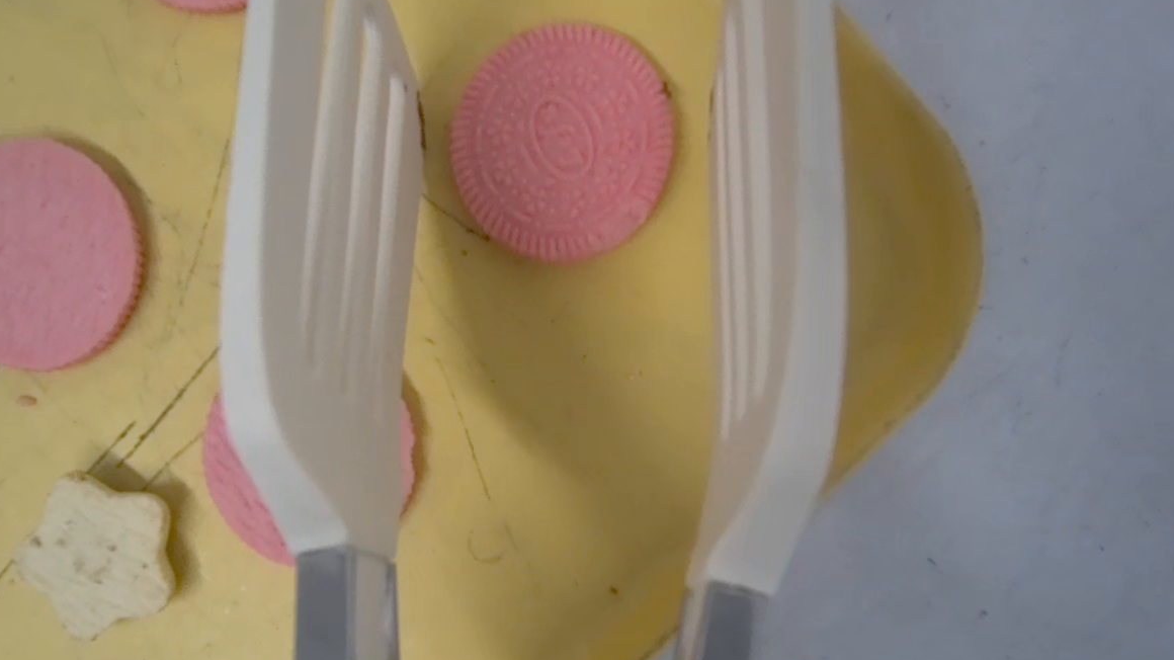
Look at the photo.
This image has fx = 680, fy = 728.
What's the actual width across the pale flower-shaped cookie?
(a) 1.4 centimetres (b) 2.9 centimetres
(b) 2.9 centimetres
